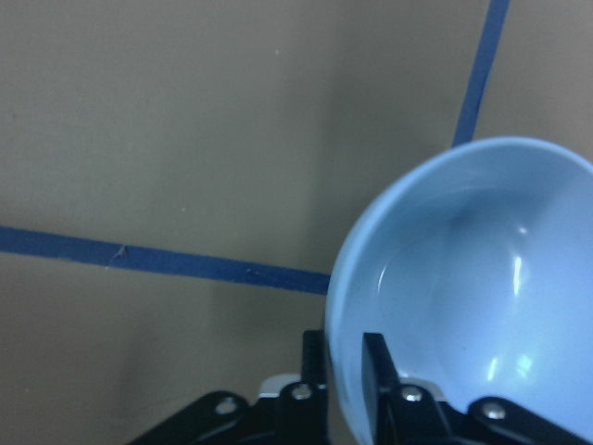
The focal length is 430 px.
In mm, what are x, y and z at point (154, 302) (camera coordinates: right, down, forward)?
(-68, 37, 202)

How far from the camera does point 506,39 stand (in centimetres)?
22.9

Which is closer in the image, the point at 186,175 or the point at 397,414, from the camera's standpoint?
the point at 397,414

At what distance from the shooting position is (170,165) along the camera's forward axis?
196 mm

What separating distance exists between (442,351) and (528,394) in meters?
0.044

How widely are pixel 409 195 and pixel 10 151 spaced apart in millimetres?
171

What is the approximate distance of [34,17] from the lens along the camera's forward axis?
0.175m

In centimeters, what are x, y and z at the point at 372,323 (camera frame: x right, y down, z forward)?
(3.5, 4.7, 20.3)

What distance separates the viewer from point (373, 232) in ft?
0.608

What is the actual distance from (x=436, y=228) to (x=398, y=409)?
115mm

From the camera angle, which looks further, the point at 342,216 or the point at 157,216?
the point at 342,216

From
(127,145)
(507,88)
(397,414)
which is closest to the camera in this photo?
(397,414)

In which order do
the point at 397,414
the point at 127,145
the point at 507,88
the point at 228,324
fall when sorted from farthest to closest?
1. the point at 507,88
2. the point at 228,324
3. the point at 127,145
4. the point at 397,414

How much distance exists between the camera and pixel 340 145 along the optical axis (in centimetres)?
21.4

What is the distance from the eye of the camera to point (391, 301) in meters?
0.208

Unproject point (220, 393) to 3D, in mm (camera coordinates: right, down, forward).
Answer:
(-21, 45, 115)

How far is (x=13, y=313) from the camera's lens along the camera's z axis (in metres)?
0.188

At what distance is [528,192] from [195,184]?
0.154 meters

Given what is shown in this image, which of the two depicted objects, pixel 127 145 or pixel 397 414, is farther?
pixel 127 145

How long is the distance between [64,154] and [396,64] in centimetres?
16.1

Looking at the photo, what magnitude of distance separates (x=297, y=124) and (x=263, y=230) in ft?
0.177

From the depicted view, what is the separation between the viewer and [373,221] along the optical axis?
0.178m

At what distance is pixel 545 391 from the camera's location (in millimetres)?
203
